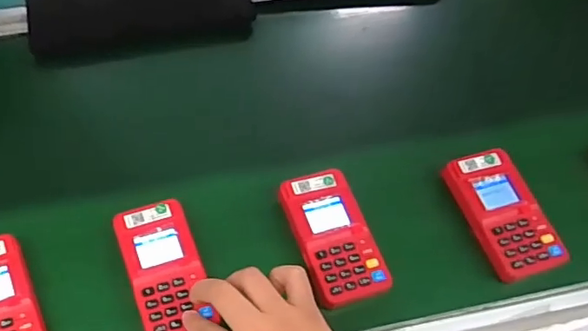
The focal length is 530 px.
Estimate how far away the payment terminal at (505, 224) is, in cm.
48.2
